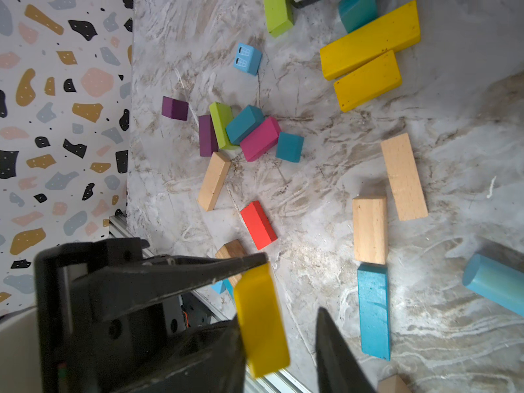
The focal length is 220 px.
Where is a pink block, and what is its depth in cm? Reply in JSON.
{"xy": [261, 140], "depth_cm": 28.9}
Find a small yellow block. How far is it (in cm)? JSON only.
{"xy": [261, 328], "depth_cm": 7.5}
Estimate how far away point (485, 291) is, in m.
0.17
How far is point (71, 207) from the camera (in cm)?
52.6
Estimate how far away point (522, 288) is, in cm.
16.4
